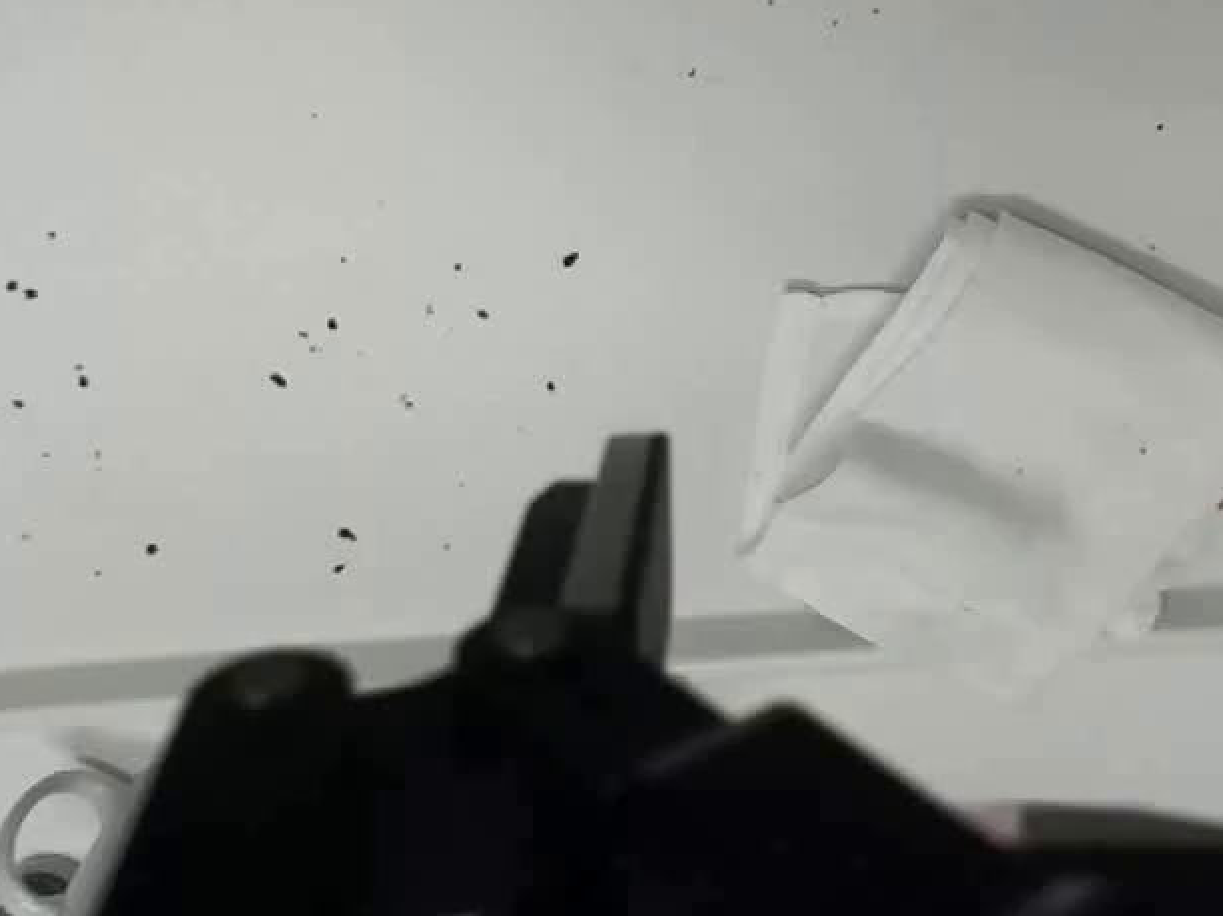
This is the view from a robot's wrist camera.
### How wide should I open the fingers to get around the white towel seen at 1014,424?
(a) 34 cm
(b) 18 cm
(b)

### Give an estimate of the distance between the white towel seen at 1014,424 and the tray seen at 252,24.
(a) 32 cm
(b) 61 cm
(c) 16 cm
(a)

